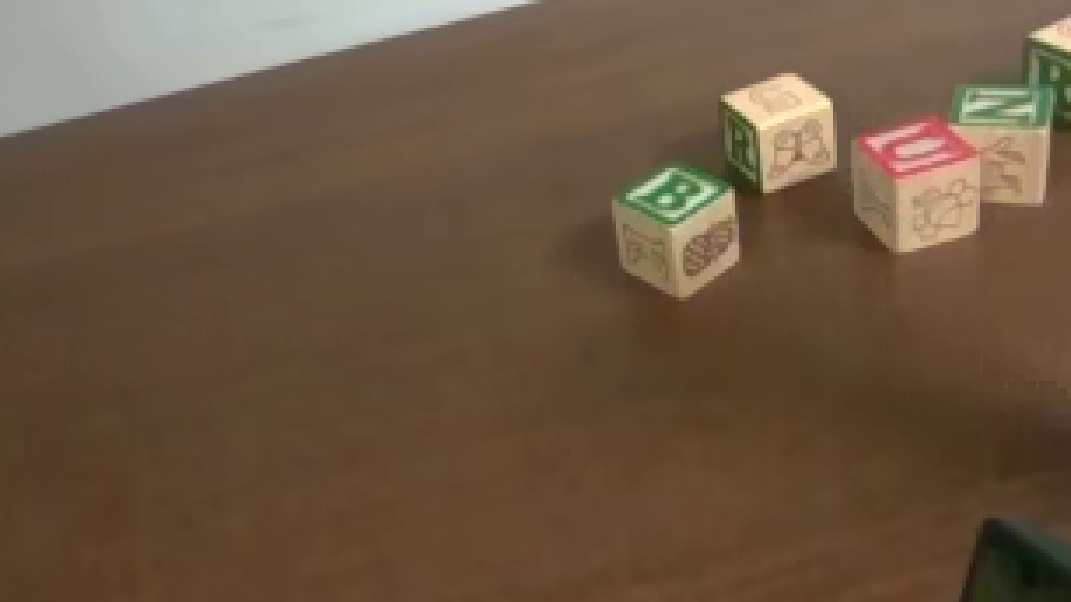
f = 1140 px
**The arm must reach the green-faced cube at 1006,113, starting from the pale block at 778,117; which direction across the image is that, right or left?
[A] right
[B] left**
A

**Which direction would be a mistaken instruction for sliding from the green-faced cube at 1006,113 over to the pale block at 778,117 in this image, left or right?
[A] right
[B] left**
A

